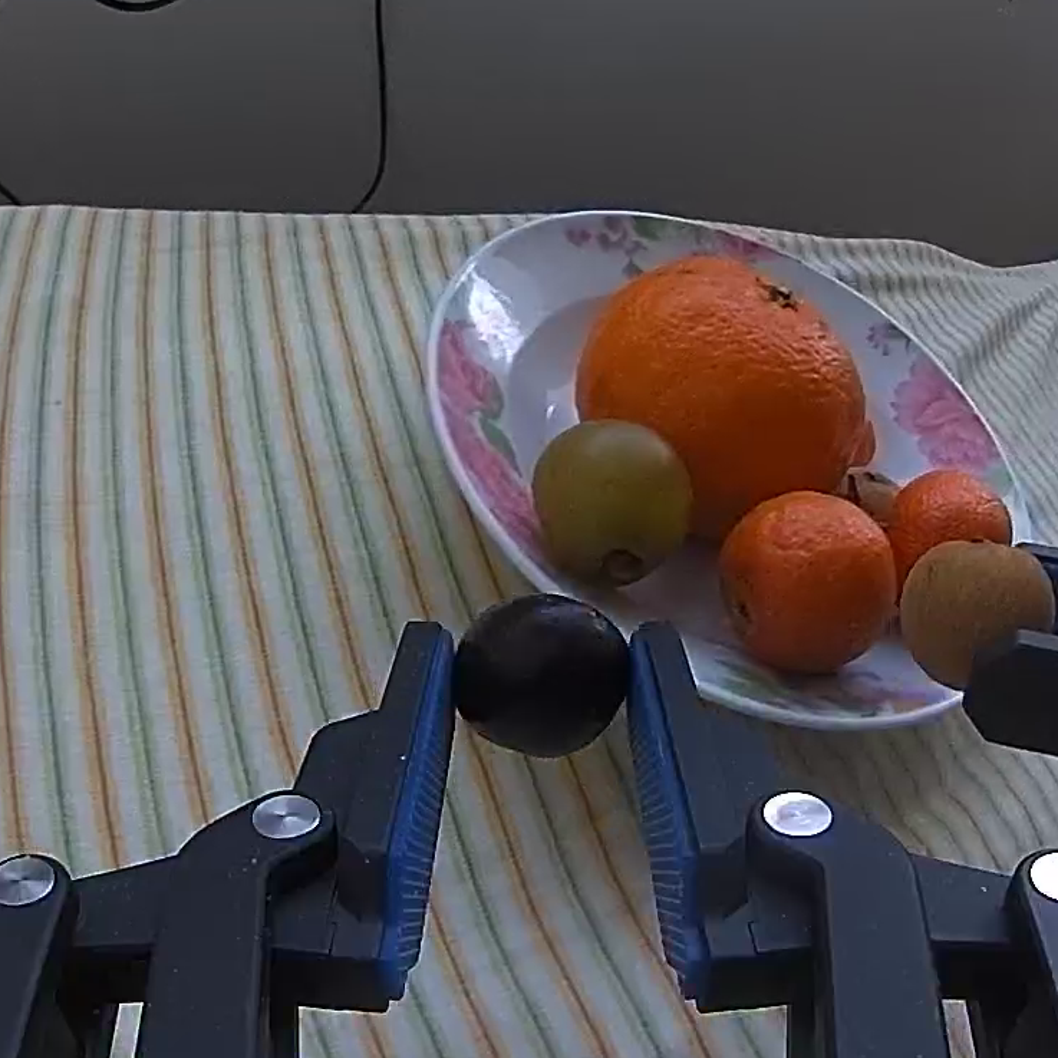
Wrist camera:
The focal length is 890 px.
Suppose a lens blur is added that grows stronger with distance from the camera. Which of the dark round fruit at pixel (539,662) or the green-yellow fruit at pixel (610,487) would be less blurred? The dark round fruit
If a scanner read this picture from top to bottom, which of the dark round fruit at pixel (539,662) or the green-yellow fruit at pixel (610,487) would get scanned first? The green-yellow fruit
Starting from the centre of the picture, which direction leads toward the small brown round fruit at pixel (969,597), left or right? Right
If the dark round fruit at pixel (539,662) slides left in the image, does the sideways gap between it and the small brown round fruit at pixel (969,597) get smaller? No
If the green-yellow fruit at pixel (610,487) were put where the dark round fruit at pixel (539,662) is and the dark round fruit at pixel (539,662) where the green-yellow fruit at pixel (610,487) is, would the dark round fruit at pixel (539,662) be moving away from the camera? Yes
